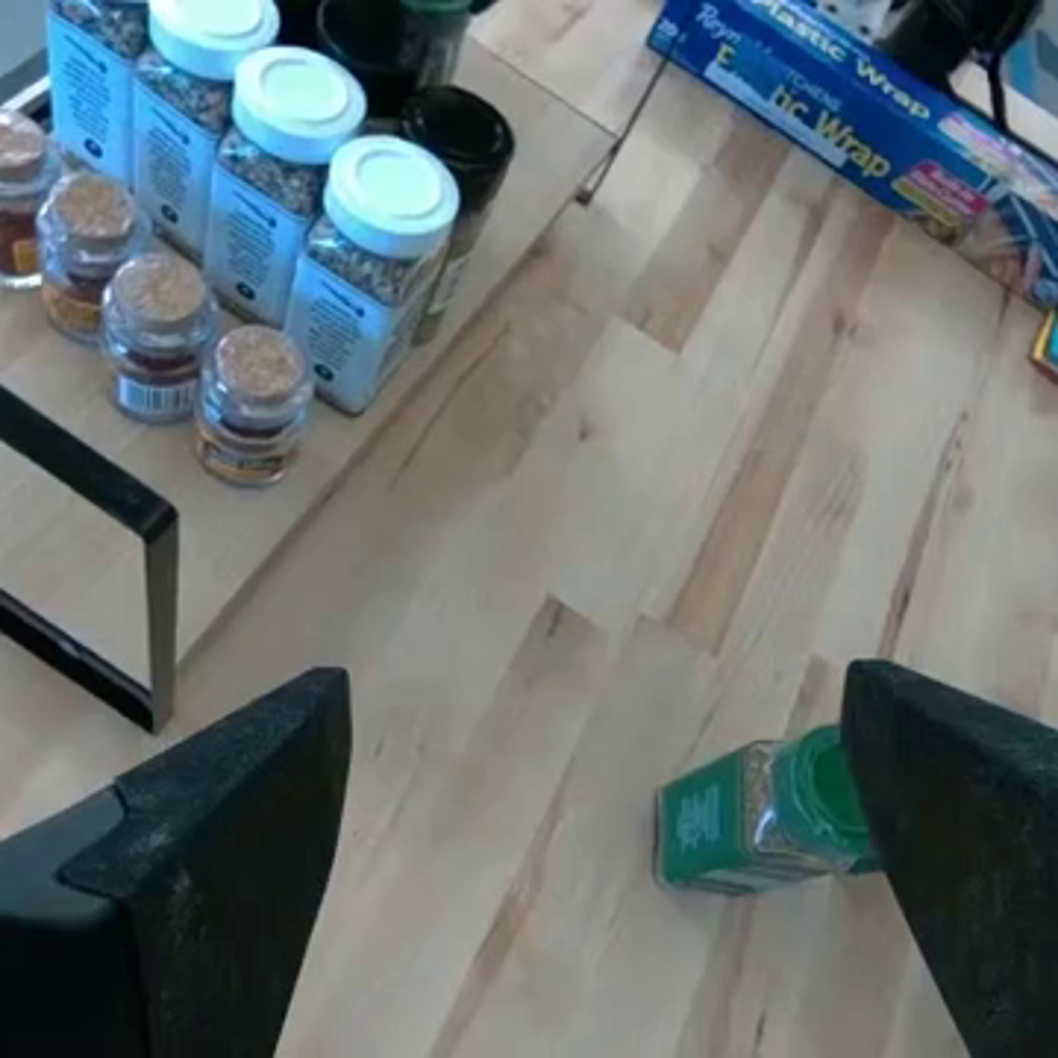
(1) With a barrier placed midway between the white-topped jar seen at (392, 195) and the green-topped jar seen at (759, 818), which side of it in the image, left or right, would the arm reach to grab the white-topped jar seen at (392, 195)?
Solution: left
(2) Suppose the image is rotated 180 degrees. Which of the white-topped jar seen at (392, 195) or the green-topped jar seen at (759, 818) would end up nearer the bottom edge?
Solution: the white-topped jar
(3) If this photo is mirrored horizontally, which side of the green-topped jar seen at (759, 818) will the white-topped jar seen at (392, 195) be on, right or left?
Solution: right
